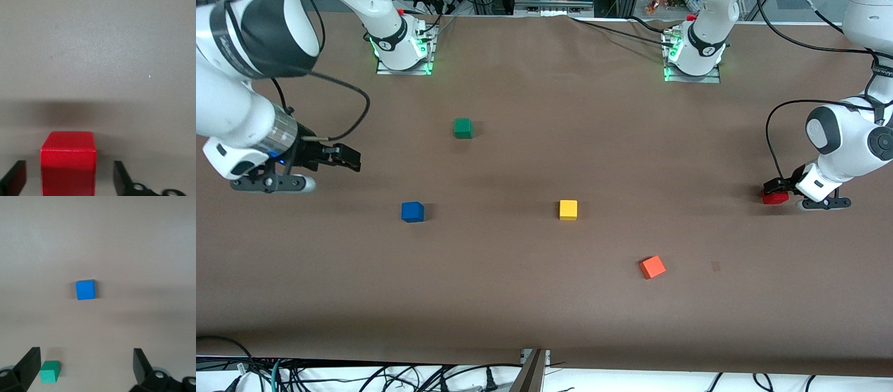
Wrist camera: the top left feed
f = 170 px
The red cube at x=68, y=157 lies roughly 0.030 meters from the fingertips.
